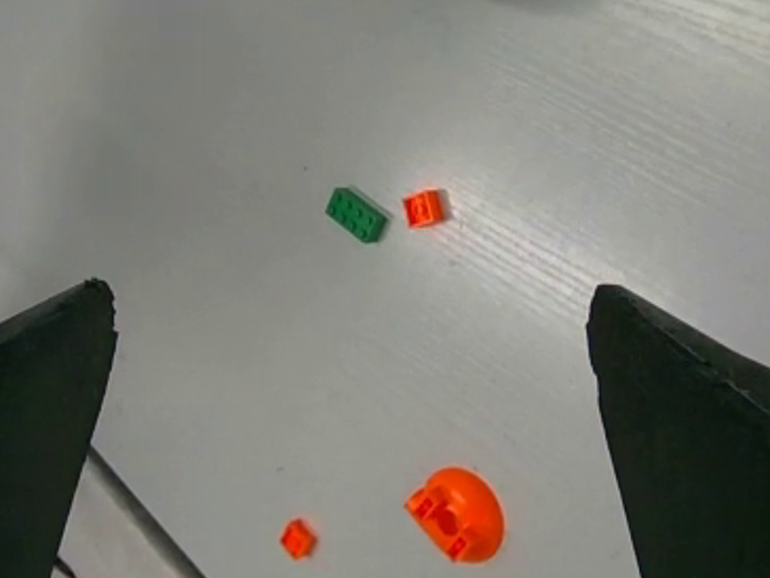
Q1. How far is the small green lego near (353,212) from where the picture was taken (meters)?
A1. 0.437 meters.

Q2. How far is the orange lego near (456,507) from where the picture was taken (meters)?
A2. 0.404 meters.

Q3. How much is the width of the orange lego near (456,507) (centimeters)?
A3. 4.6 centimeters.

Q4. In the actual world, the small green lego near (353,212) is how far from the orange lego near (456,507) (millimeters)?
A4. 156 millimeters.

